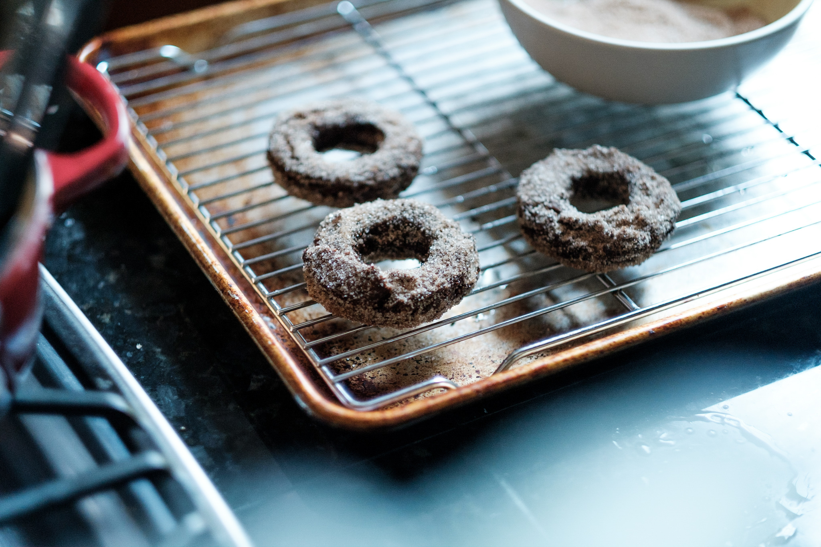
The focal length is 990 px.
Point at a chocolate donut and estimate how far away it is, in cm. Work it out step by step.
Pixel: (389, 242)
Edge pixels: (304, 265), (478, 262)
Span in pixels = √((478 - 304)² + (265 - 262)²) = 174 px
Physical span ≈ 7.9 cm
Depth = focal length · physical span / span in pixels = 990 · 7.9 / 174 = 44.9 cm
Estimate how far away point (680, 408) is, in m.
0.44
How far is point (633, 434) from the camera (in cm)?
43.1
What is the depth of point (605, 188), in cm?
51.3
